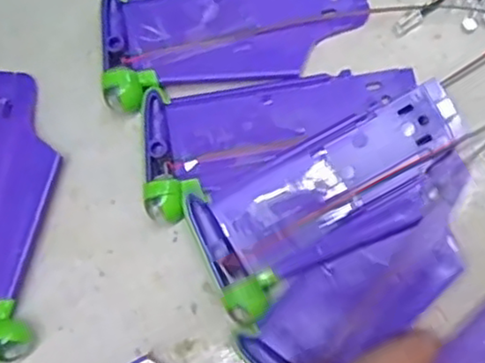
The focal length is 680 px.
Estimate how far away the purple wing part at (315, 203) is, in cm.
21.4
